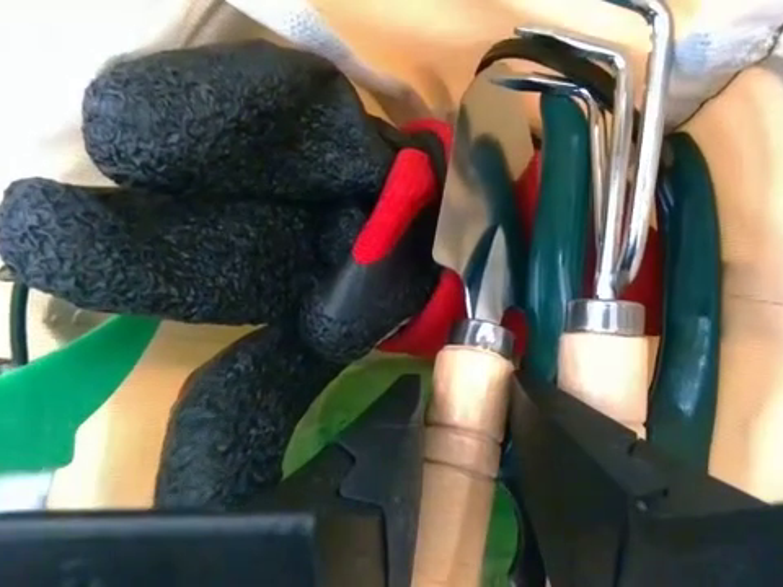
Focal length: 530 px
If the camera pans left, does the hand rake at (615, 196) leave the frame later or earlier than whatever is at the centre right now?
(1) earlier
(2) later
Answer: (1)
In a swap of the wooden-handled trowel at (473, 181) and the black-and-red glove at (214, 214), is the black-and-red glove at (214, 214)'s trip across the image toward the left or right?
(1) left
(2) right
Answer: (2)
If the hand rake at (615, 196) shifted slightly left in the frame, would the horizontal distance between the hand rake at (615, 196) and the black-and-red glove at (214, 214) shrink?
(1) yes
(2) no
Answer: (1)
